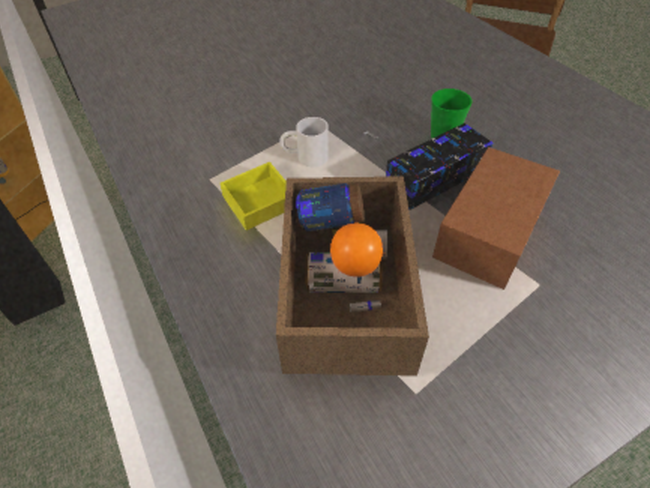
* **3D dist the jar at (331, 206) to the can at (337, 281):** 12.0 centimetres
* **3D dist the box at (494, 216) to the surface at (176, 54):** 99.5 centimetres
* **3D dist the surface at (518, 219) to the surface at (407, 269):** 21.6 centimetres
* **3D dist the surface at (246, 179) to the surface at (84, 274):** 44.8 centimetres
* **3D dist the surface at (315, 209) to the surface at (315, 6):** 98.8 centimetres
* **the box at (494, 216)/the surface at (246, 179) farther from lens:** the surface at (246, 179)
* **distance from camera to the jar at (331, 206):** 77.8 centimetres
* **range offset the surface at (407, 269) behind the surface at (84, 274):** 15.4 centimetres
